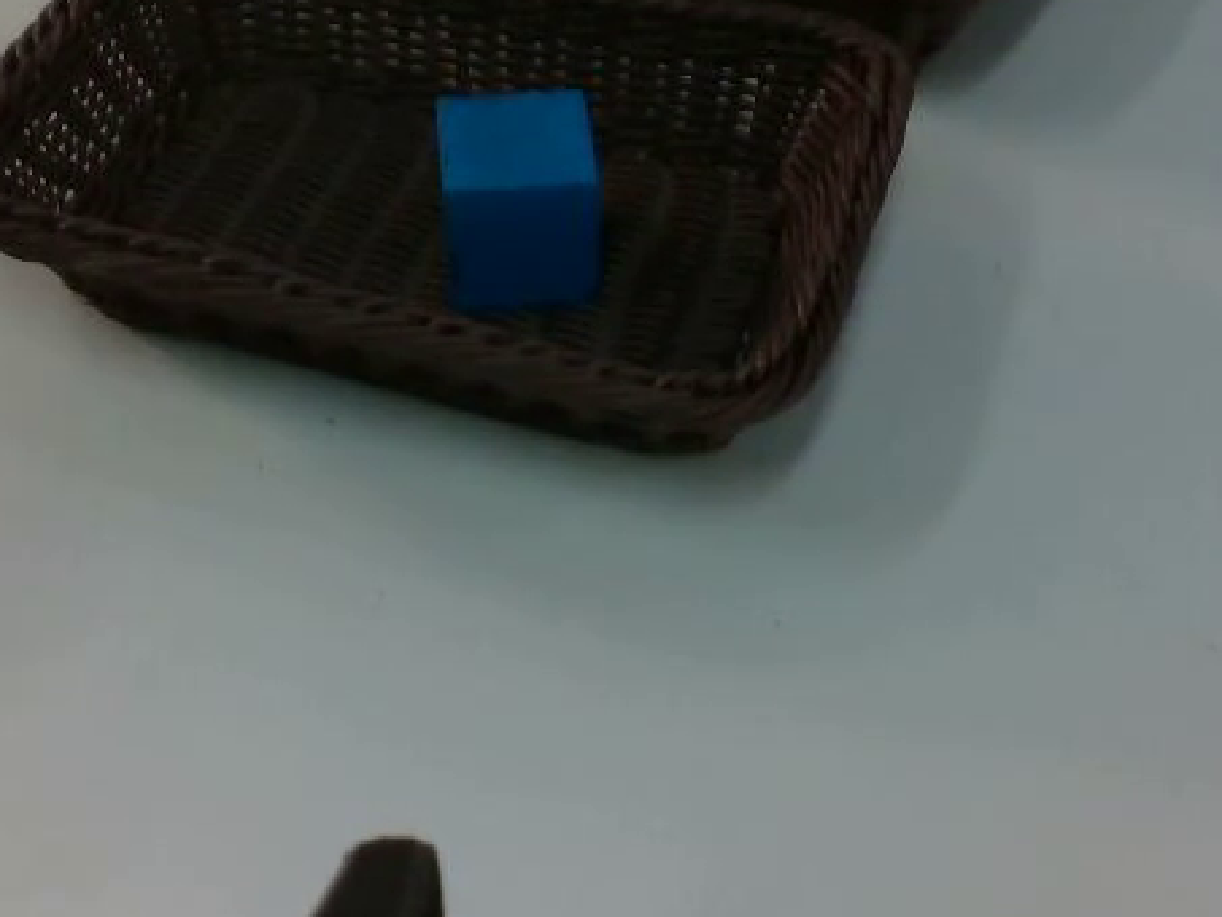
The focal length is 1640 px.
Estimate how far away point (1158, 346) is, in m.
0.548
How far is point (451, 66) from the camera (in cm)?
61.4
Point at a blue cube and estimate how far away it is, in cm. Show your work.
Pixel: (521, 179)
Opposite edges: (514, 95), (529, 305)
Size in pixels = √((529 − 514)² + (305 − 95)²) = 211 px
Physical size ≈ 6.8 cm
Depth = focal length × physical size / size in pixels = 1640 × 6.8 / 211 = 52.9 cm
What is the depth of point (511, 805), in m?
0.434
